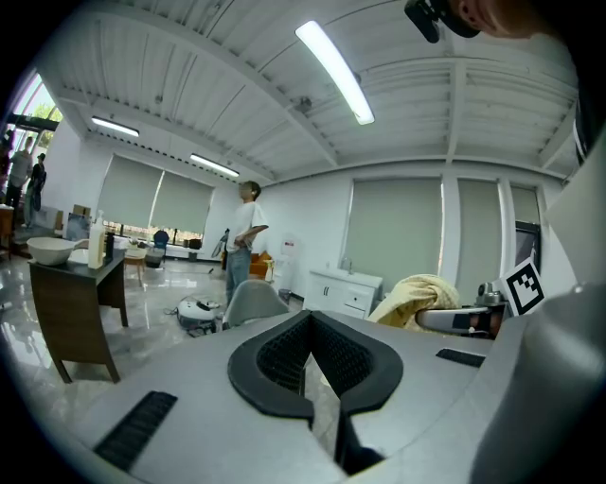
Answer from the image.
Say whether point (428, 271) sits closer to the lens than point (413, 324) does. (Y/N) Answer: N
Locate a chair and estimate the distance from the camera (m). Answer: (252, 301), 0.88 m
So how far away from us is point (343, 205) in this picture (m)? Use a full sentence. Answer: Measured from the camera, point (343, 205) is 2.58 m away.
